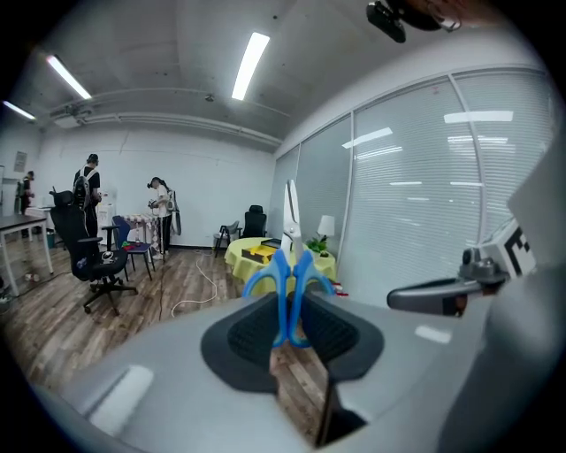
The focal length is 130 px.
Camera-wise, the surface at (358, 159) or the surface at (326, 283), which is closer? Reply in plain English. Going with the surface at (326, 283).
The surface at (169, 212) is less than 130 in from camera, true? Reply YES or NO. YES
How far from the camera would you say the surface at (285, 264) is? (in inches) No need to be exact. Reply in plain English. The surface at (285, 264) sits about 4 in away.
Of the two, the surface at (370, 294) and the surface at (326, 194), which is closest to the camera? Reply in plain English. That's the surface at (370, 294).
Is the surface at (186, 275) out past 50 in from the camera? Reply YES or NO. YES
